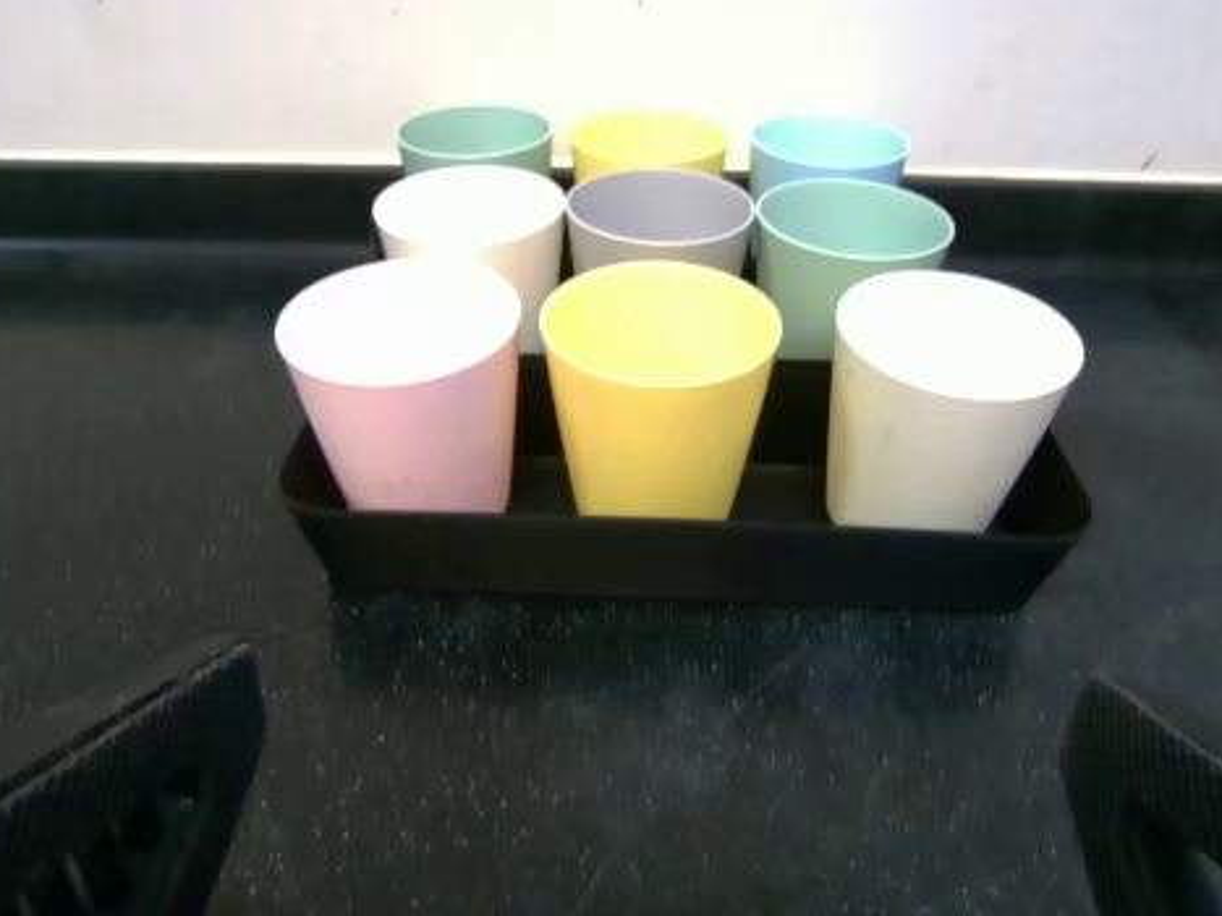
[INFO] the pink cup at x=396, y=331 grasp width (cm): 6.5
